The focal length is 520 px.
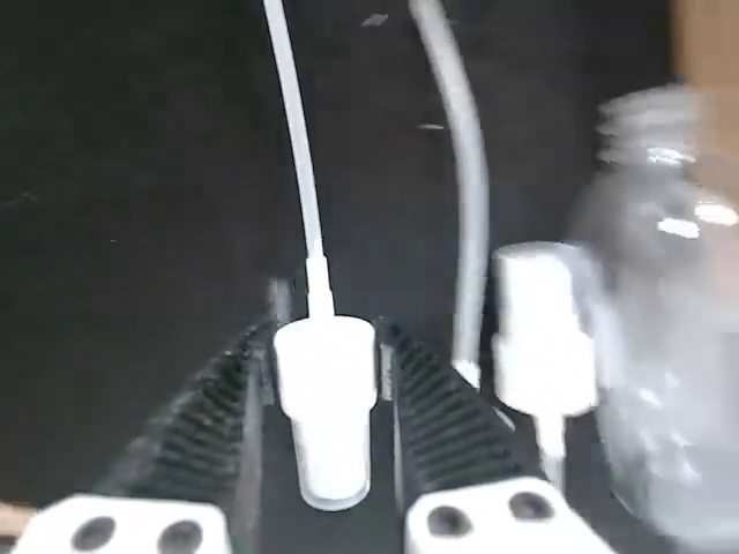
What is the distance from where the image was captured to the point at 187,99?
129mm

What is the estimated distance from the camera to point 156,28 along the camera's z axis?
125mm

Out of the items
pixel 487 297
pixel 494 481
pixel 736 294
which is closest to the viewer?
pixel 494 481

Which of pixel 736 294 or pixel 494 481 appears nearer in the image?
pixel 494 481

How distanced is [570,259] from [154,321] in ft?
0.36

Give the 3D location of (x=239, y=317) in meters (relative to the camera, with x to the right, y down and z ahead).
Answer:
(-0.034, 0.013, 0.143)

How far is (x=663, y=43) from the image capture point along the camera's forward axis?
0.14 m

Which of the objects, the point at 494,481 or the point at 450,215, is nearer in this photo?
the point at 494,481

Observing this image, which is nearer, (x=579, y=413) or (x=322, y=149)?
(x=322, y=149)

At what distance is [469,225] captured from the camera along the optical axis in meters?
0.14

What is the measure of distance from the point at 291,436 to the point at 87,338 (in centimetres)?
6.2

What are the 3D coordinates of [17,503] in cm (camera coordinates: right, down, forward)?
(-9.9, 6.7, 14.9)

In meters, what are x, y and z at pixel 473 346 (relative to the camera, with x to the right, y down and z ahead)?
(0.032, 0.022, 0.149)

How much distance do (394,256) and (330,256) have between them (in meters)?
0.02

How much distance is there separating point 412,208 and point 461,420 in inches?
2.42

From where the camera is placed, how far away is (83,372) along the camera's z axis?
14.3cm

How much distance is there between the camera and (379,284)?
0.14m

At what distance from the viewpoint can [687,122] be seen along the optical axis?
4.71 inches

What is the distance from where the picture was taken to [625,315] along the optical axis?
5.03 inches

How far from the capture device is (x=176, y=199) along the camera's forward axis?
134 millimetres

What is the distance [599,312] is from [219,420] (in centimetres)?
9.4

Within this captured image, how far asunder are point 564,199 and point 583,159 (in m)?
0.01

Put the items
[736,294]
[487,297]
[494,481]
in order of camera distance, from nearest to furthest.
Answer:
1. [494,481]
2. [736,294]
3. [487,297]
